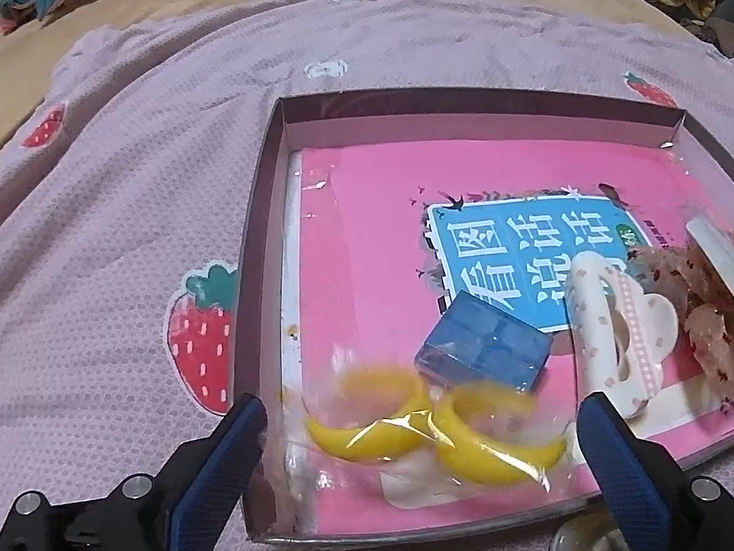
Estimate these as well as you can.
How long would the small blue box near (483, 353) be if I held it up to a ruler? Roughly is fine. 0.04 m
I'd like to know the width of the small blue box near (483, 353). Roughly is fine. 0.03 m
how far away is the strawberry-print bedspread near (72, 276) from the camera in this shot
Roughly is fine. 0.17 m
How far is the strawberry-print bedspread near (72, 276) from the shallow pink-lined cardboard tray near (260, 290)? Roughly is fine. 0.12 m
